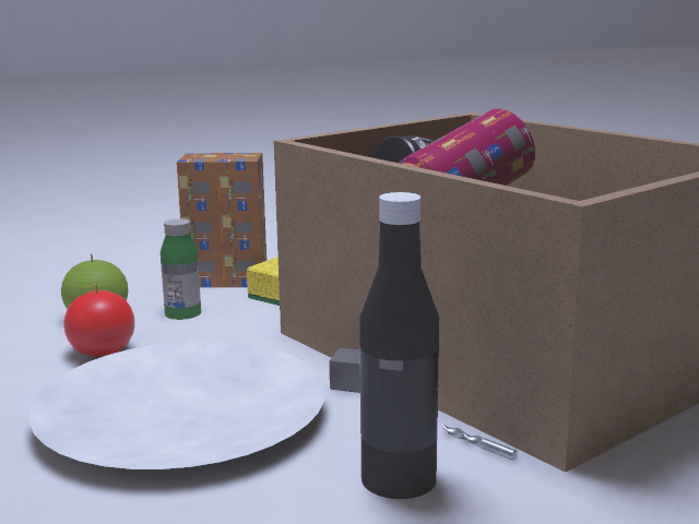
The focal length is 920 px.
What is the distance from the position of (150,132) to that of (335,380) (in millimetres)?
1706

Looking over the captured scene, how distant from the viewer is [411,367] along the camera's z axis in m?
0.67

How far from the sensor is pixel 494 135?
882mm

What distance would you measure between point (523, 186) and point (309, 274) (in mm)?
297

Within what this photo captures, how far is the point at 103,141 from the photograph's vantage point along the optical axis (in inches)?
91.38

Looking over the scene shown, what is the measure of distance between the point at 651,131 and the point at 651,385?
1.69 m

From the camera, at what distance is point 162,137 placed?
2.37 meters

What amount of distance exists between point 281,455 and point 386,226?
234mm

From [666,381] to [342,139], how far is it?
428 millimetres

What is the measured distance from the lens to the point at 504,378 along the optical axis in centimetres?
77.4

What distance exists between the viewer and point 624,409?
77.6 cm

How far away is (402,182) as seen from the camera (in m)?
0.83

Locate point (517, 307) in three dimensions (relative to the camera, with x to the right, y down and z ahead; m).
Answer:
(0.136, 0.037, 0.746)

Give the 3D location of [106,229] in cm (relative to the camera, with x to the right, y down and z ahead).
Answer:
(-39.6, -5.2, 148.4)

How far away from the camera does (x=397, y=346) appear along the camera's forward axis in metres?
0.67

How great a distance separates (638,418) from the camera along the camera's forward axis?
79.4 cm

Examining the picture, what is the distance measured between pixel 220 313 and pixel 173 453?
353mm

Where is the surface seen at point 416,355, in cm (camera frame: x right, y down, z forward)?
(4.9, 6.8, 67.2)
